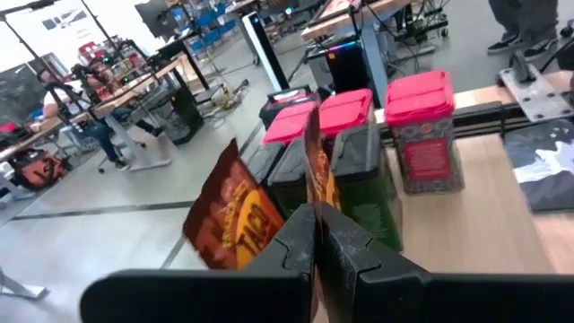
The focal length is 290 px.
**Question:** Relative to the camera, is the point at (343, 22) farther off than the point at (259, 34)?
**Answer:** no

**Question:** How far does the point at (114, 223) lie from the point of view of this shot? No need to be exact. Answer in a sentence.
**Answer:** The point at (114, 223) sits about 2.6 meters away.

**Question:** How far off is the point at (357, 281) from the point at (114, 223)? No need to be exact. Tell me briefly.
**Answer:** Roughly 3.0 meters.

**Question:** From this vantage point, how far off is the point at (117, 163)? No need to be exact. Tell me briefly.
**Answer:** Roughly 3.6 meters from the viewpoint.

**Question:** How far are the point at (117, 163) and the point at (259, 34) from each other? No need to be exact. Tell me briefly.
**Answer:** Roughly 2.3 meters.

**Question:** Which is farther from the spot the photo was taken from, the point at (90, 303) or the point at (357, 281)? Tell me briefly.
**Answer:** Probably the point at (357, 281).

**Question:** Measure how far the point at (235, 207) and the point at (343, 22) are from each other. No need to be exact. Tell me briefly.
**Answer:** Around 1.8 meters, point to point.

